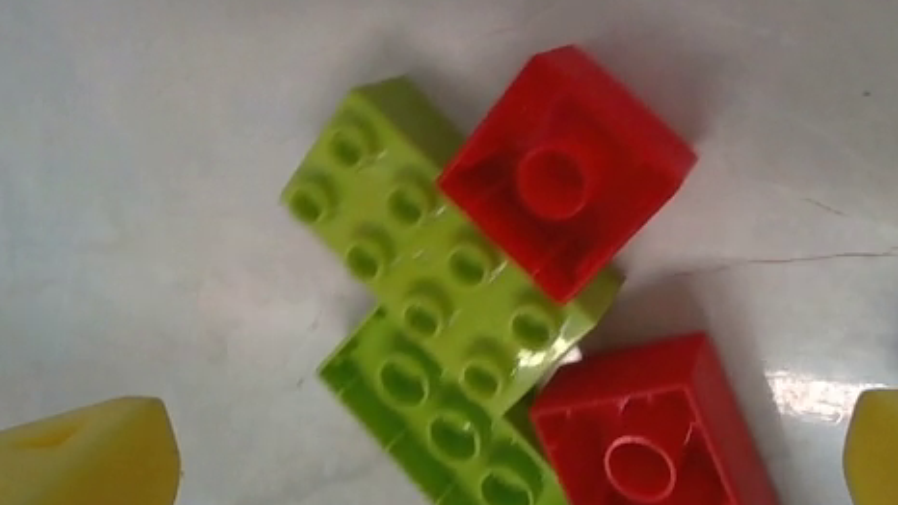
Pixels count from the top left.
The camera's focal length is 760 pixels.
Prompt: How far left or right, up or down, and forward or back must the fingertips move to reach the red lego seen at [644, 432] in centimetres? Tell me briefly.
Response: Estimate: 2.4 cm right, 3.1 cm down and 2.9 cm forward.

